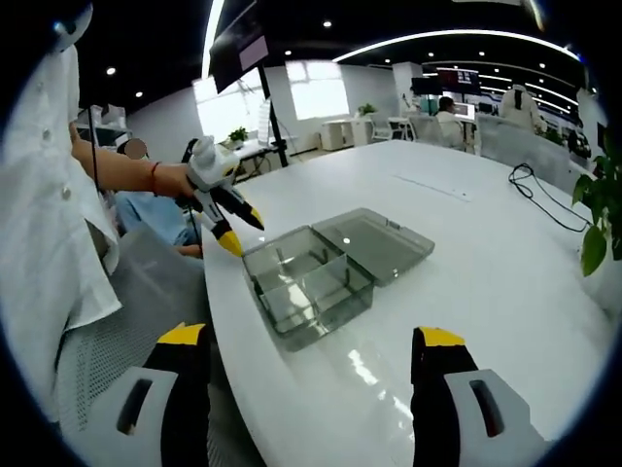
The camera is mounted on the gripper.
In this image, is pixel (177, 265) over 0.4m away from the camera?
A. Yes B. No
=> B
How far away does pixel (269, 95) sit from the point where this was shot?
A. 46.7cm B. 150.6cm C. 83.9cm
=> C
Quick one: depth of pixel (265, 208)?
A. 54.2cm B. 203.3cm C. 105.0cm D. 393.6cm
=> A
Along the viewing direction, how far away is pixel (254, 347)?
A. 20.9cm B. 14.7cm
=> A
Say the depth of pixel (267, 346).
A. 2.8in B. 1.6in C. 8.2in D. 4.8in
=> C
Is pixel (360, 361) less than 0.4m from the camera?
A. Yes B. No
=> A
